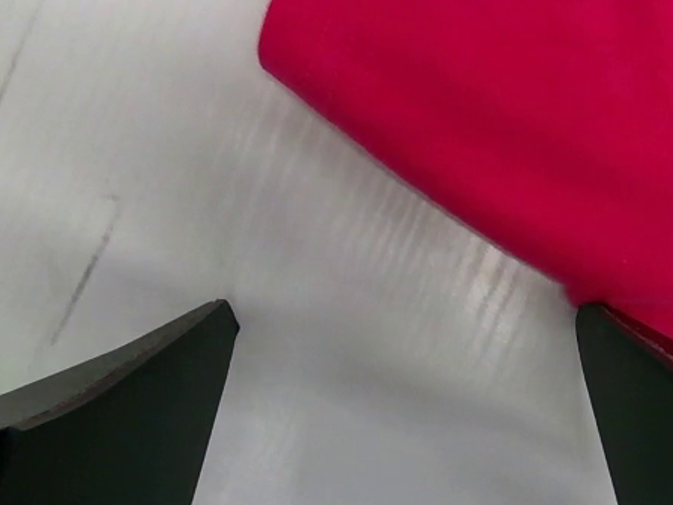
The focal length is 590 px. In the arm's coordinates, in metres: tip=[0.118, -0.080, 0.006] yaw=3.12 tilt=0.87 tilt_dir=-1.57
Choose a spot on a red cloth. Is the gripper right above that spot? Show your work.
Red cloth: at (625, 72)
Spot straight below the gripper: (400, 314)
Offset right in the image ≈ 0.056 m
Offset up in the image ≈ 0.059 m
Image right, in the arm's axes = (cos(yaw), sin(yaw)) = (cos(3.12), sin(3.12)) = (-1.000, 0.022)
Image up, in the arm's axes = (-sin(yaw), cos(yaw)) = (-0.022, -1.000)
Move = offset right × image right + offset up × image up = 0.056 × (-1.000, 0.022) + 0.059 × (-0.022, -1.000) = (-0.057, -0.058) m
Target = tip + move = (0.118, -0.080) + (-0.057, -0.058) = (0.061, -0.138) m
Distance to move = √((-0.057)² + (-0.058)²) = 0.081 m
Lined up (within 0.02 m)? 0.081 ≥ 0.02, so no
